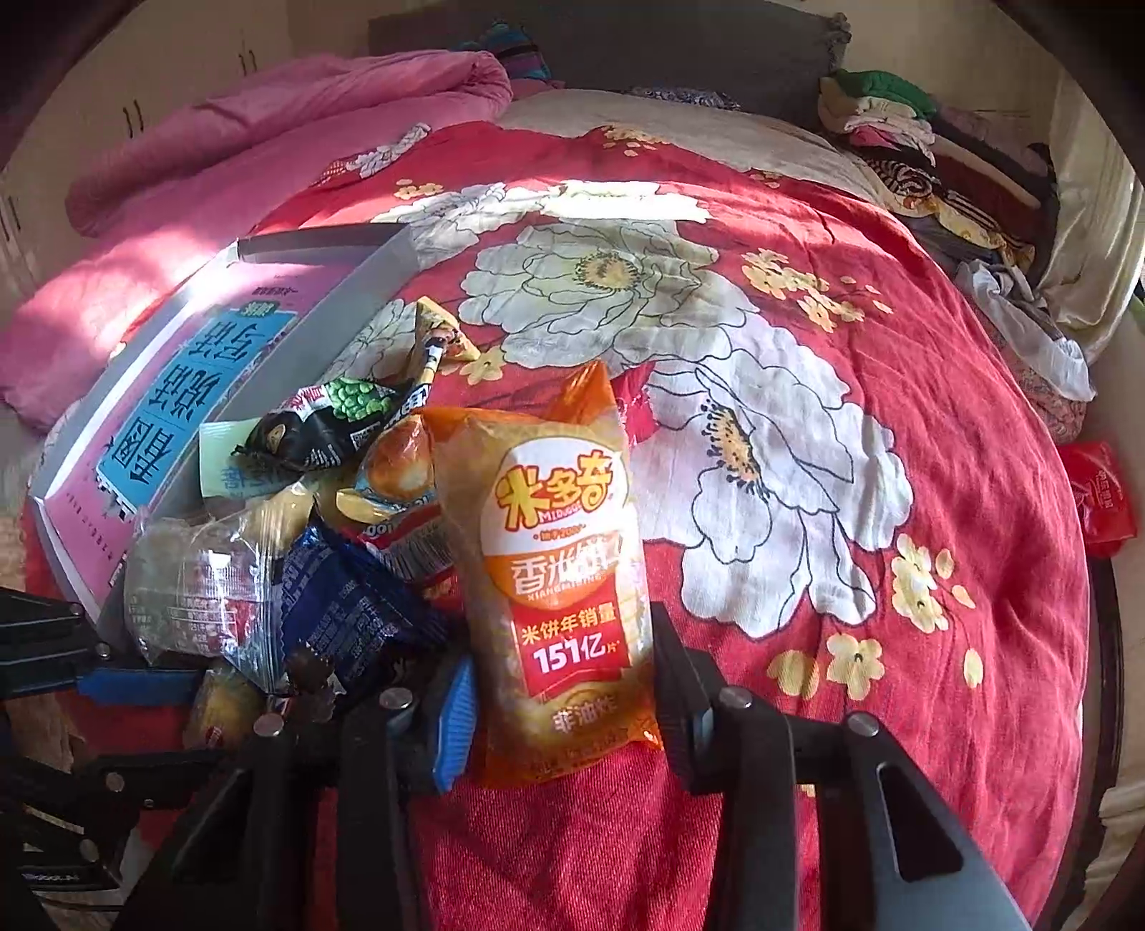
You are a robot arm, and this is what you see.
Prompt: Give your best guess for how wide the tall orange rice-cracker bag is. Measure in centimeters. Roughly is fine.
Response: 4cm

Prompt: In this picture, how far from the camera is the tall orange rice-cracker bag, in centimeters? Roughly is fine.
Response: 9cm

